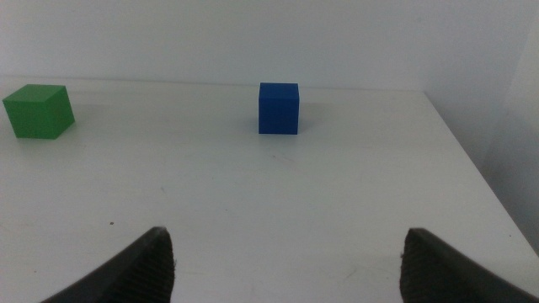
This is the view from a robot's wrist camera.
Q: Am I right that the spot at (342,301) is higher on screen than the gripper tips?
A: nope
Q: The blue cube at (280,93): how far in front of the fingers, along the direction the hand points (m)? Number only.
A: 0.373
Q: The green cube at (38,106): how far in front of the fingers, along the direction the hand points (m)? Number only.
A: 0.339
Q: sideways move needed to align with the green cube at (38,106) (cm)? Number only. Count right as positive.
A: -28.0
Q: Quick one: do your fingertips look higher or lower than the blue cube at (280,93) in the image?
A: lower
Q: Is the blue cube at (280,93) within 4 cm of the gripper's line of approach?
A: yep
